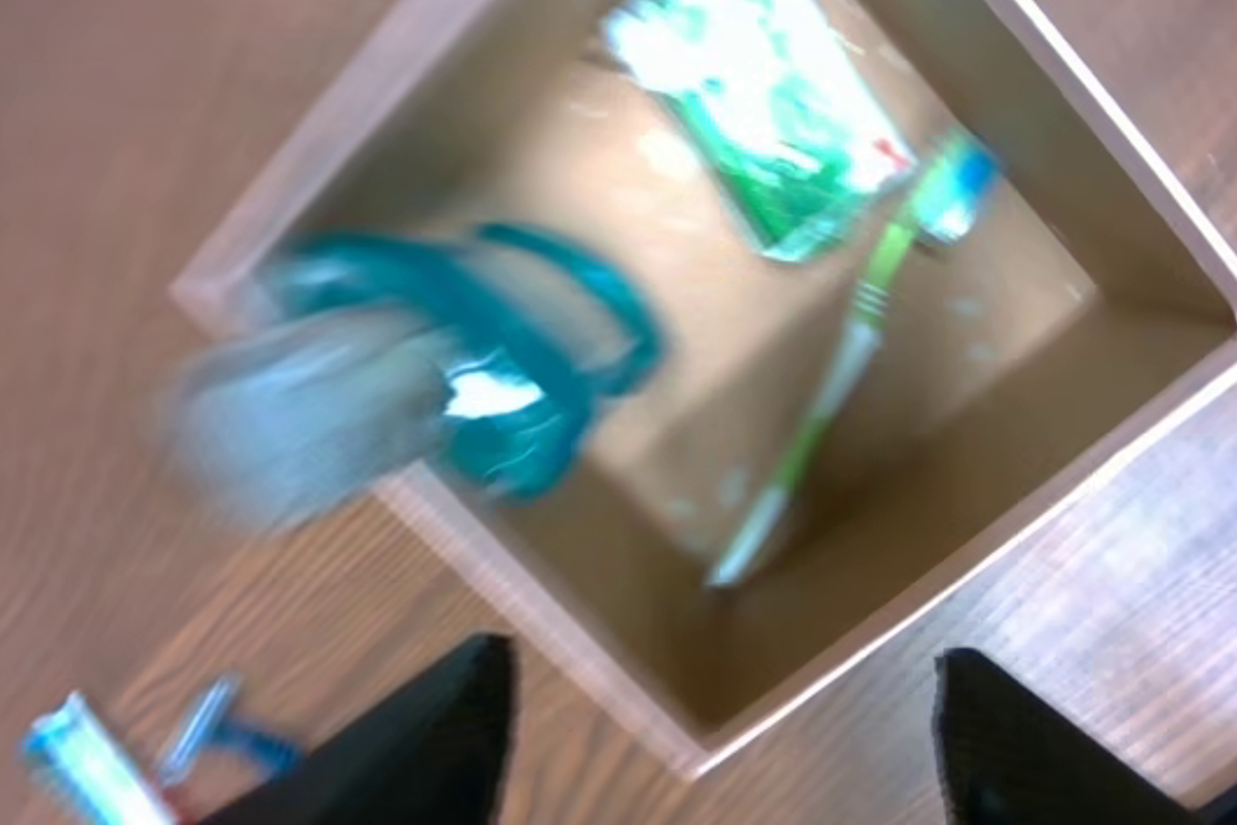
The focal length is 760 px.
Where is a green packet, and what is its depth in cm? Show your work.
Pixel: (727, 47)
Opposite edges: (696, 146), (835, 44)
Span in the image = √((835 − 696)² + (146 − 44)²) = 172 px
Real span ≈ 5.2 cm
Distance from the camera = focal length × real span ÷ span in the image = 760 × 5.2 ÷ 172 = 23.0 cm
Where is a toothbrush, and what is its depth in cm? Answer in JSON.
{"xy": [949, 192], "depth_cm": 26.4}
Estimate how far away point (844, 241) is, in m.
0.271
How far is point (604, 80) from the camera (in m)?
0.265
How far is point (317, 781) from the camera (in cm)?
5.9
